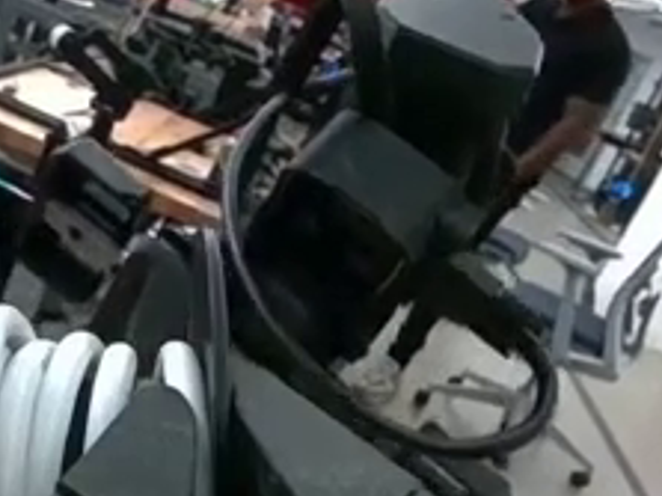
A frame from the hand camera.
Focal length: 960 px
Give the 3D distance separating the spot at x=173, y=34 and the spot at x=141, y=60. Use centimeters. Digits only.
85
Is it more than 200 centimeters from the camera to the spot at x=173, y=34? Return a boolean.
true
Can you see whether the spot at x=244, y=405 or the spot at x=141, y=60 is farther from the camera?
spot at x=141, y=60
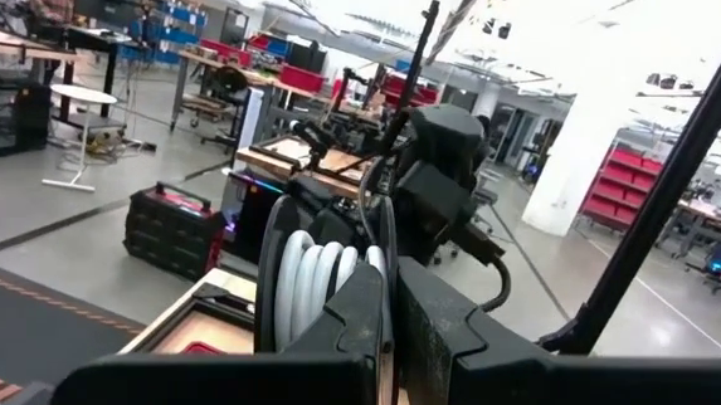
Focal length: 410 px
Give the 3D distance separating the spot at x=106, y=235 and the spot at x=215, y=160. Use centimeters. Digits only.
248
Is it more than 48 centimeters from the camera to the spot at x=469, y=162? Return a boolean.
false
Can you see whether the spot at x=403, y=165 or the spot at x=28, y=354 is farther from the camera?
spot at x=28, y=354
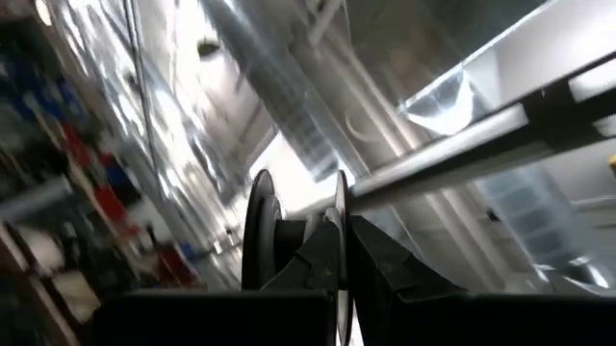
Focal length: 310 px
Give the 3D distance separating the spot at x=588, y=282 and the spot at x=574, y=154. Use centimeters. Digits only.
59
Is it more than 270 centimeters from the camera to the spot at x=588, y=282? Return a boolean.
false
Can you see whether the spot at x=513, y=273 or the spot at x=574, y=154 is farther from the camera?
spot at x=513, y=273
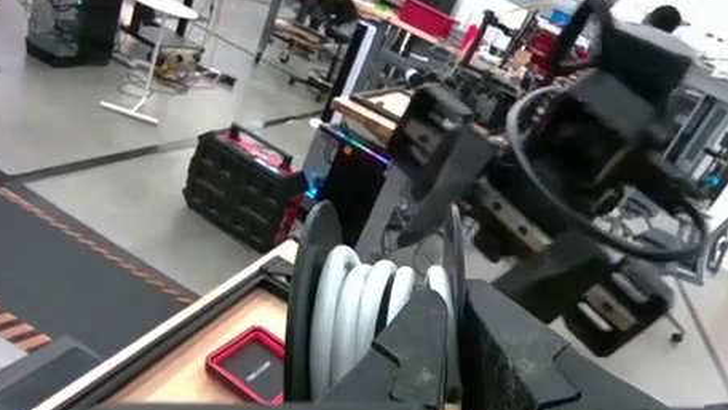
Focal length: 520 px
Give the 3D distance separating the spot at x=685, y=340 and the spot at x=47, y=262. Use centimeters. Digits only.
383
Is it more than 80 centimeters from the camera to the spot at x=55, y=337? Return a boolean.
true
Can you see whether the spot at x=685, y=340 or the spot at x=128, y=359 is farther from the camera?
spot at x=685, y=340
